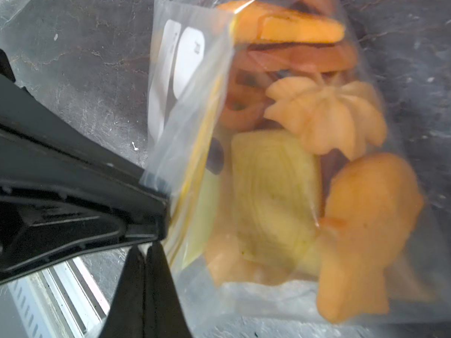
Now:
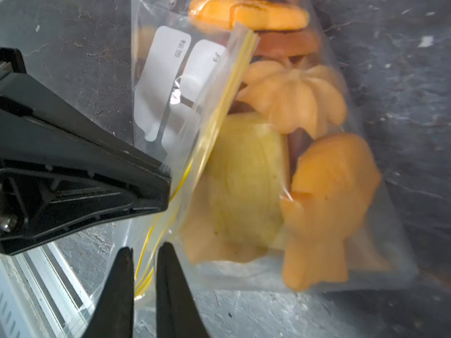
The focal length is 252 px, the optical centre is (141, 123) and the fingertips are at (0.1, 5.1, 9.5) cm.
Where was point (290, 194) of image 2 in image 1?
[322, 219]
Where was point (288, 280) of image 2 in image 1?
[323, 310]
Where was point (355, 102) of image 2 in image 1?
[393, 118]
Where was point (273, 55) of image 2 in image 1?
[304, 71]
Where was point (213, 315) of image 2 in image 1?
[238, 333]
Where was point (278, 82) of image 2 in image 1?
[310, 99]
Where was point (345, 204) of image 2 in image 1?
[385, 232]
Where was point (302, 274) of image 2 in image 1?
[339, 304]
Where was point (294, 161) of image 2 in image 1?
[327, 183]
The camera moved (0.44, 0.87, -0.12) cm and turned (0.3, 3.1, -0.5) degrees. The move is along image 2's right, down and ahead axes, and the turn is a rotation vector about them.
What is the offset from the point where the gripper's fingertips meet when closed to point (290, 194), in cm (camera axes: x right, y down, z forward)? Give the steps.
Same point in image 1: (322, 219)
Lens distortion: small
Without the rotation = (322, 219) rotated by (-0.3, -3.1, 0.5) degrees = (302, 218)
Parallax in y = 218 - 194 = 24 px
Pixels from centre = 218 - 123 = 95 px
Depth = (focal length * move down - pixels from centre * move ahead) / parallax = (252 * 0.87 - 95 * (-0.12)) / 24 = (219.24 - (-11.4)) / 24 = 230.64 / 24 = 9.6 cm
Right of the camera: about 5.7 cm
Down from the camera: about 2.5 cm
From the fingertips = (right, down, depth) - fingertips = (5.7, 2.5, 9.6) - (0.1, 5.1, 9.5) = (5.6, -2.6, 0.1) cm
If I closed now, would that point be between the fingertips? no
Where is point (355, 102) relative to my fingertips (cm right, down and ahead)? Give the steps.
Same point in image 1: (393, 118)
Lens distortion: small
Without the rotation = (393, 118) rotated by (-0.3, -3.1, 0.5) degrees = (367, 122)
Parallax in y = 122 - 102 = 20 px
Pixels from centre = 122 - 123 = -1 px
Depth = (focal length * move down - pixels from centre * move ahead) / parallax = (252 * 0.87 - (-1) * (-0.12)) / 20 = (219.24 - 0.12) / 20 = 219.12 / 20 = 11.0 cm
Right of the camera = (x - centre x) * depth / focal length = (355 - 141) * 11.0 / 252 = 9.3 cm
Down from the camera = (y - centre y) * depth / focal length = (102 - 123) * 11.0 / 252 = -0.9 cm
From the fingertips = (right, down, depth) - fingertips = (9.3, -0.9, 11.0) - (0.1, 5.1, 9.5) = (9.2, -6.0, 1.5) cm
If I closed now, would that point be between the fingertips? no
